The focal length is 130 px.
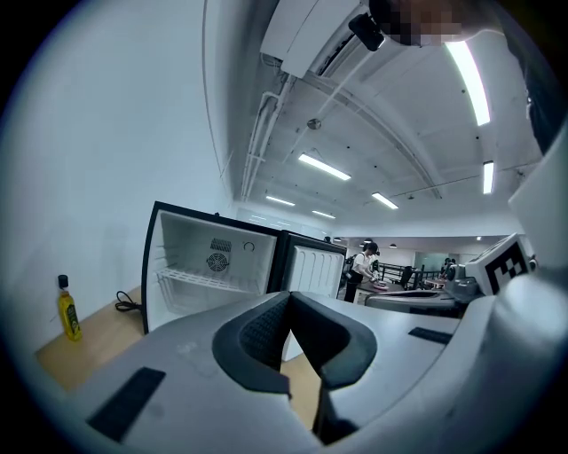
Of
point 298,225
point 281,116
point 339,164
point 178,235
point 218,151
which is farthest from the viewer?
point 298,225

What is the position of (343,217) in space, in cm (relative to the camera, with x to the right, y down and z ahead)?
(245.3, -35.5, 539.9)

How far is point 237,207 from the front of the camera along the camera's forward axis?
4.546 m

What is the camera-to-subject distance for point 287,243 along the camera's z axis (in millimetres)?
357

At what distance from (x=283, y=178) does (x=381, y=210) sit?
12.698 feet

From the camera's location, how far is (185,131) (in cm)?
64.6

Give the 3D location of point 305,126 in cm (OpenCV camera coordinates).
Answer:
(37.6, -190.0, 218.7)

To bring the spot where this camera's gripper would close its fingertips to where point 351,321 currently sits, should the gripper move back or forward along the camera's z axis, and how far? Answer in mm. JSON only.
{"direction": "back", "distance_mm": 54}

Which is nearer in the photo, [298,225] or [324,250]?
[324,250]

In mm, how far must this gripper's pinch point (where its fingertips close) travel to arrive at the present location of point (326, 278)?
455

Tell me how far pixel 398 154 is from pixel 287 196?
364.6cm

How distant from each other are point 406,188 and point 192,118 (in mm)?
4760

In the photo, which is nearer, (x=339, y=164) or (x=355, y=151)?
(x=355, y=151)

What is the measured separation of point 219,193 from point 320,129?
225.3cm

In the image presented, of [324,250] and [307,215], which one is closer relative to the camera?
[324,250]

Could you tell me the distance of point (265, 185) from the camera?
4602mm

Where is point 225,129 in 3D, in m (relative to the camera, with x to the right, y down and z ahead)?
(-0.760, -1.222, 1.399)

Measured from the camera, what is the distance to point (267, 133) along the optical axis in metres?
1.697

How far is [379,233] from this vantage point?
4.437 m

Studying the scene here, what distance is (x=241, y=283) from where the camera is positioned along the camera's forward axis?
1.480 feet

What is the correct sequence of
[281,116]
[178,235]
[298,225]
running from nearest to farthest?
[178,235], [281,116], [298,225]

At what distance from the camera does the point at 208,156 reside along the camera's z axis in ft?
3.936

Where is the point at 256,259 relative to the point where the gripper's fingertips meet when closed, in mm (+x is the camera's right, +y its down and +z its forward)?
(-129, 86, 431)

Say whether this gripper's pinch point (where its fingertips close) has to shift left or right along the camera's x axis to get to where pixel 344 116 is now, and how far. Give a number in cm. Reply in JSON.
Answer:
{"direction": "right", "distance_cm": 98.6}

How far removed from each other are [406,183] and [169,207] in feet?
14.985

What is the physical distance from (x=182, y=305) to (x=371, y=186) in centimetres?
457.4

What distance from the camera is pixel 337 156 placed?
2802 millimetres
